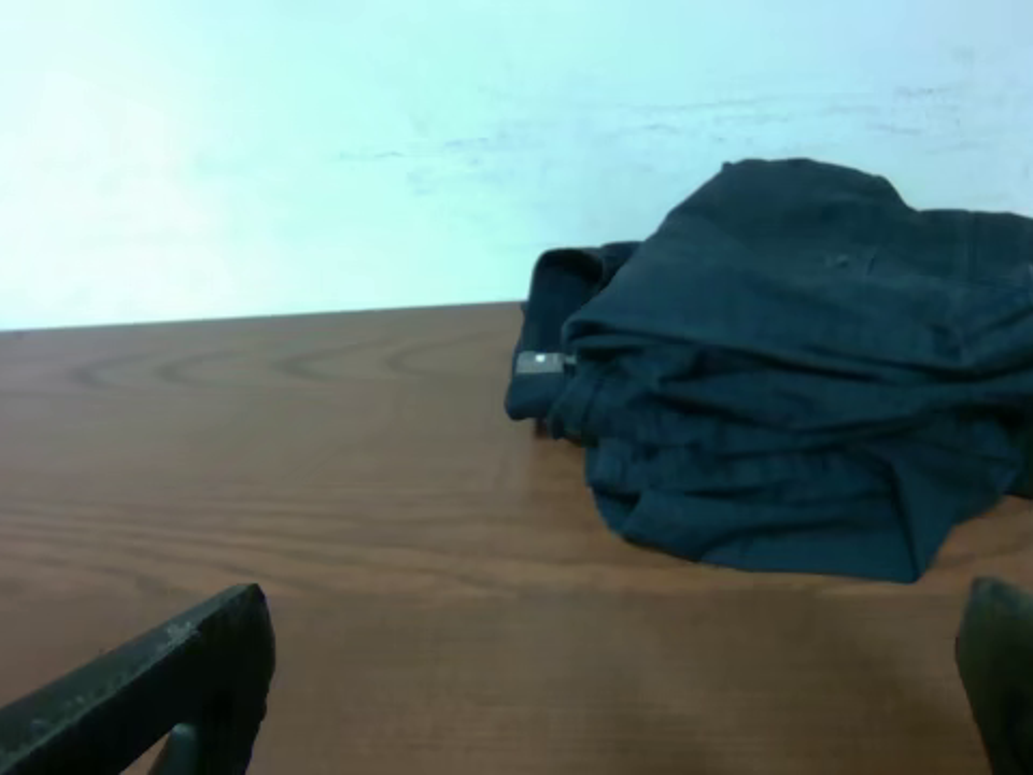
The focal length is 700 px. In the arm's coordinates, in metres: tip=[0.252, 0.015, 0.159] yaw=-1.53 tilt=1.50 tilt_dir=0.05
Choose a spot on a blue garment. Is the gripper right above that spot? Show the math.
Blue garment: at (803, 369)
Where the gripper would land: below the picture
Offset right in the picture ≈ 0.084 m
Offset up in the picture ≈ 0.248 m
Picture right, in the arm's axes = (cos(yaw), sin(yaw)) = (cos(-1.53), sin(-1.53)) = (0.041, -0.999)
Picture up, in the arm's axes = (-sin(yaw), cos(yaw)) = (0.999, 0.041)
Move = offset right * picture right + offset up * picture up = 0.084 * (0.041, -0.999) + 0.248 * (0.999, 0.041) = (0.251, -0.074) m
Goal = tip + move = (0.252, 0.015) + (0.251, -0.074) = (0.503, -0.059) m
Distance to move = sqrt(0.251^2 + (-0.074)^2) = 0.262 m
Lined up (within 0.02 m)? 0.262 >= 0.02, so no
